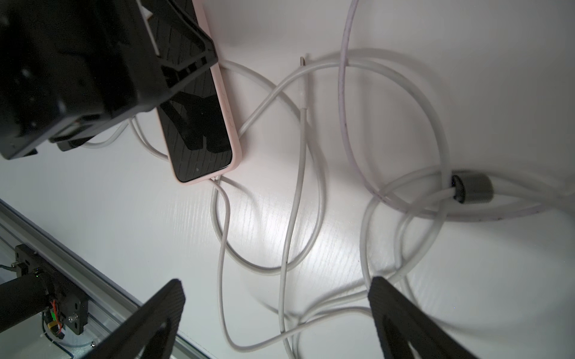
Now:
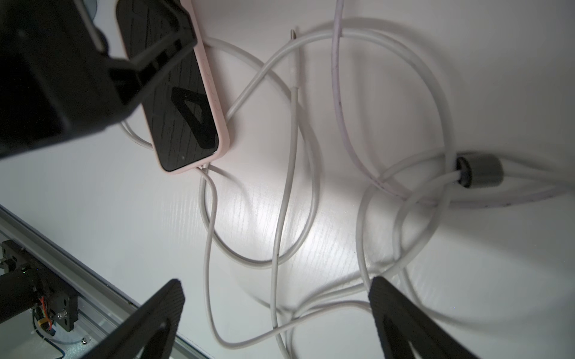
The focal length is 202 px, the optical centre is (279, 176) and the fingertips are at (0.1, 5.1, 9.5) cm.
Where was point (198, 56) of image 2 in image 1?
[214, 76]
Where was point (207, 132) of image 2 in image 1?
[221, 146]
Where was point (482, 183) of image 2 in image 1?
[474, 200]
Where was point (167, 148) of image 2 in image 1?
[182, 160]
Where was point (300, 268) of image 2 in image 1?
[306, 275]
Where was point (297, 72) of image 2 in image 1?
[306, 94]
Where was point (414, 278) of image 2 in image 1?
[415, 286]
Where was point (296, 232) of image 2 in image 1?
[303, 241]
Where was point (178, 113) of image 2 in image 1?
[194, 128]
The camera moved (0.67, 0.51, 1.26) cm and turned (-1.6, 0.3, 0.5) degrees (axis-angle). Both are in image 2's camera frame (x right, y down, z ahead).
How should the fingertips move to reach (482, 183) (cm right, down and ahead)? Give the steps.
In image 1: (474, 200)
Lens distortion: small
With the camera's turn undone = (474, 200) rotated by (1.6, -0.3, -0.5) degrees = (472, 193)
Parallax in x = 472 - 482 = -10 px
Pixels from centre = 472 - 279 = 193 px
Depth = (focal length * move right - pixels from centre * move ahead) / parallax = (202 * 0.67 - 193 * 1.26) / (-10) = (135.34 - 243.18) / (-10) = -107.84 / (-10) = 10.8 cm
Right of the camera = (x - centre x) * depth / focal length = (482 - 279) * 10.8 / 202 = 10.9 cm
Down from the camera = (y - centre y) * depth / focal length = (183 - 176) * 10.8 / 202 = 0.4 cm
Offset = (right, down, depth) - fingertips = (10.9, 0.4, 10.8) - (0.1, 5.1, 9.5) = (10.8, -4.7, 1.3) cm
Is that point where the fingertips would close? no
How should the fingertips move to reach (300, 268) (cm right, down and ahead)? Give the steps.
In image 1: (306, 275)
Lens distortion: small
With the camera's turn undone = (306, 275) rotated by (1.6, -0.3, -0.5) degrees = (305, 268)
Parallax in x = 305 - 300 = 5 px, too small to triangulate
Depth by eye: about 16.8 cm
Right of the camera: about 1.8 cm
Down from the camera: about 7.2 cm
Offset = (right, down, depth) - fingertips = (1.8, 7.2, 16.8) - (0.1, 5.1, 9.5) = (1.7, 2.1, 7.3) cm
Is that point where the fingertips would close? no
